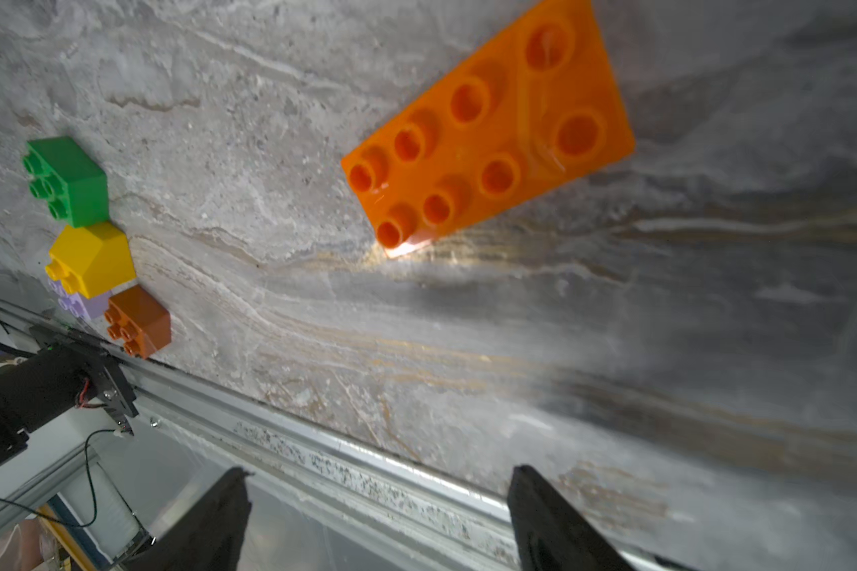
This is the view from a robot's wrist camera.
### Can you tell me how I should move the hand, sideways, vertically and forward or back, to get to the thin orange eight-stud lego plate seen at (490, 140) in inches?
0.9 inches to the right, 3.3 inches up, 0.8 inches forward

